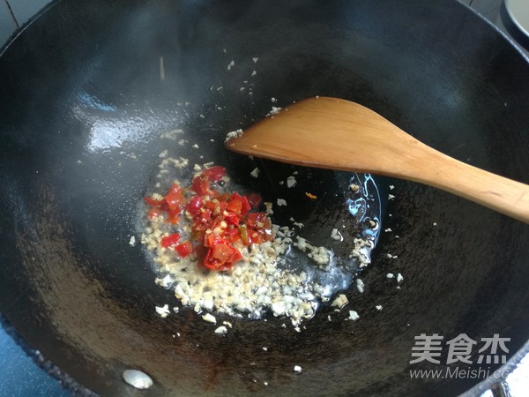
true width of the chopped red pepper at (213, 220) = 8 cm
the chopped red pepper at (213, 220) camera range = 41 cm
